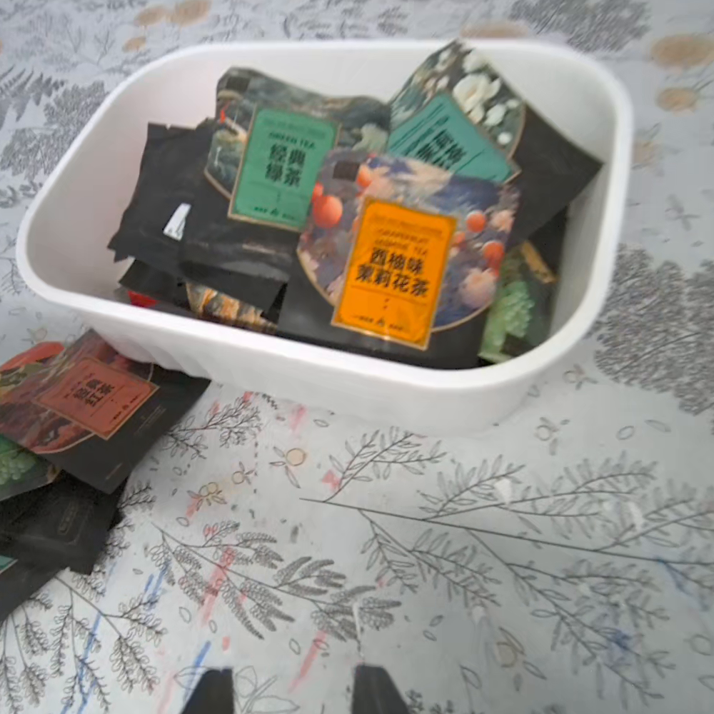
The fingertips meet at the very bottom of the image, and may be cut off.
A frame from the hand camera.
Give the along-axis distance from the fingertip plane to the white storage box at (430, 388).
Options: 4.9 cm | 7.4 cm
7.4 cm
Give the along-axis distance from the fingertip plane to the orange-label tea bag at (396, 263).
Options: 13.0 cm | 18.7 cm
13.0 cm
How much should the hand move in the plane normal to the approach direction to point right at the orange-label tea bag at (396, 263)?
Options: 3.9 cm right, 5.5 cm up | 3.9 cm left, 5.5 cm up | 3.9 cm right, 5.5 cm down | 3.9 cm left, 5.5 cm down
3.9 cm right, 5.5 cm up
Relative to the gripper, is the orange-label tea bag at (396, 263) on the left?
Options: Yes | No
No
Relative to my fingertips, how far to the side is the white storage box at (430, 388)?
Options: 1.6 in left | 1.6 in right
1.6 in right
